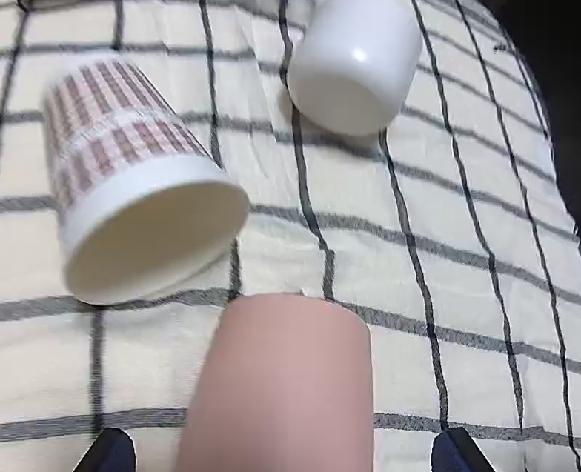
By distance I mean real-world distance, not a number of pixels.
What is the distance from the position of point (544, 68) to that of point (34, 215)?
0.85 m

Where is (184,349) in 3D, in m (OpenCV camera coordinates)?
(-0.044, 0.046, 0.181)

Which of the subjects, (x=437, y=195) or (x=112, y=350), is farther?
(x=437, y=195)

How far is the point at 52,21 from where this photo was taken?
0.23m

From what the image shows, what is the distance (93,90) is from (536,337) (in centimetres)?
27.7

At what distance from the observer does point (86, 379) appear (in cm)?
16.3

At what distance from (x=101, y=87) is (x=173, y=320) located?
3.94 inches

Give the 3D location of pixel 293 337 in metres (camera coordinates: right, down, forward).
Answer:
(0.001, 0.031, 0.137)

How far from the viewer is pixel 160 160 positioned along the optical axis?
0.14 metres

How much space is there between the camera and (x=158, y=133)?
0.488 ft

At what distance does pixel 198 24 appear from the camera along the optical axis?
0.871 feet

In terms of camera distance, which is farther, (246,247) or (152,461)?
(246,247)

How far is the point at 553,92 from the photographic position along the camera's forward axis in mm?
696

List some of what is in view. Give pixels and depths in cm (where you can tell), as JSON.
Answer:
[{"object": "white cup", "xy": [356, 64], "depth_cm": 21.2}, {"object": "pink cup", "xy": [274, 464]}, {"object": "plaid paper cup", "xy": [133, 190], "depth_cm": 13.1}]

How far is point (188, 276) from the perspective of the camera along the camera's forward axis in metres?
0.19

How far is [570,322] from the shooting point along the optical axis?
27.1 cm

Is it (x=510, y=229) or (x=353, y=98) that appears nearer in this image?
(x=353, y=98)

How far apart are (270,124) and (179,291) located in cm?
10.8
